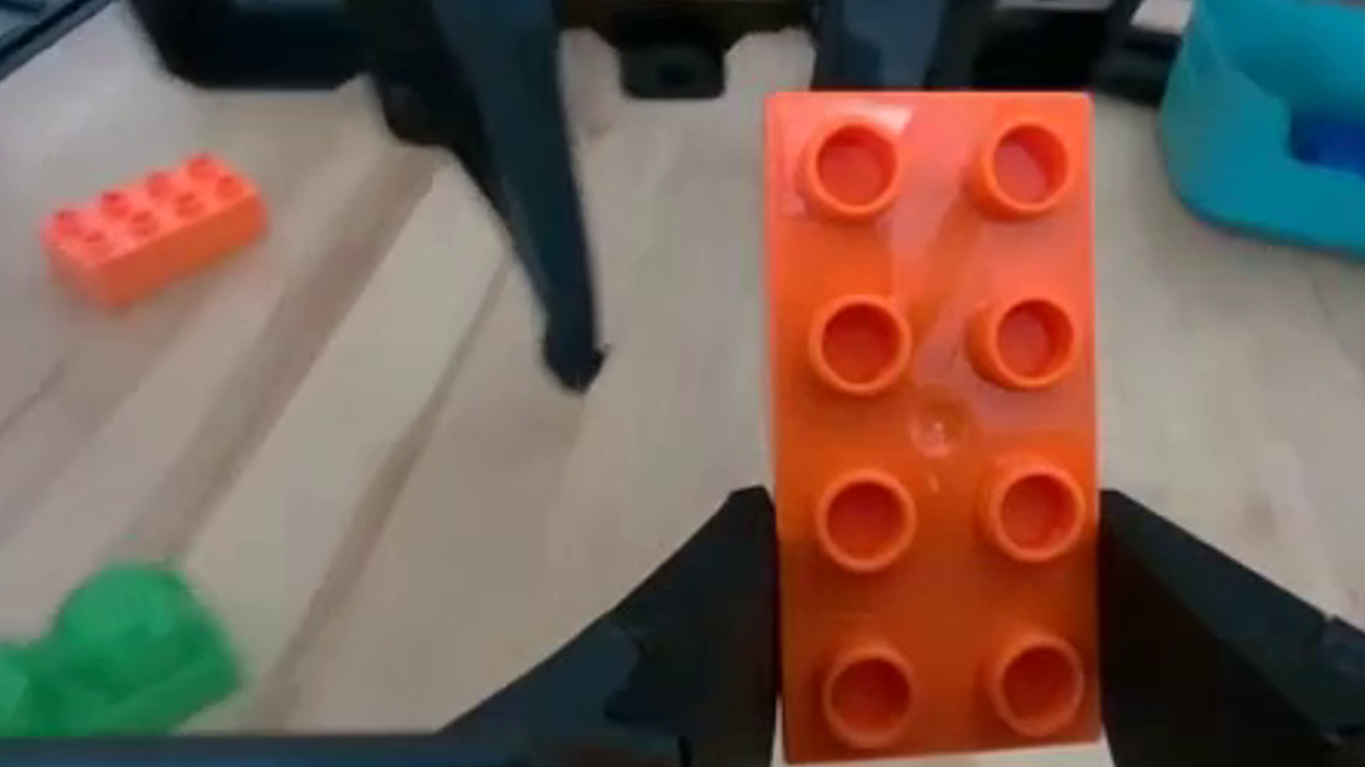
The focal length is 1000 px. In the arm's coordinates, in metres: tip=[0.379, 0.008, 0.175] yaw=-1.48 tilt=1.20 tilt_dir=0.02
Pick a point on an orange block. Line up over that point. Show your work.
Orange block: at (934, 630)
Where the gripper would land: (926, 532)
Error right in the image: about -0.001 m
Error up in the image: about -0.016 m
Image right, in the arm's axes = (cos(yaw), sin(yaw)) = (cos(-1.48), sin(-1.48)) = (0.091, -0.996)
Image up, in the arm's axes = (-sin(yaw), cos(yaw)) = (0.996, 0.091)
Move = error right * image right + error up * image up = -0.001 * (0.091, -0.996) + (-0.016) * (0.996, 0.091) = (-0.016, 0.000) m
Goal = tip + move = (0.379, 0.008) + (-0.016, 0.000) = (0.363, 0.008) m
Distance to move = sqrt((-0.016)^2 + 0.000^2) = 0.016 m
Lined up to begin with (within 0.02 m)? 0.016 < 0.02, so yes
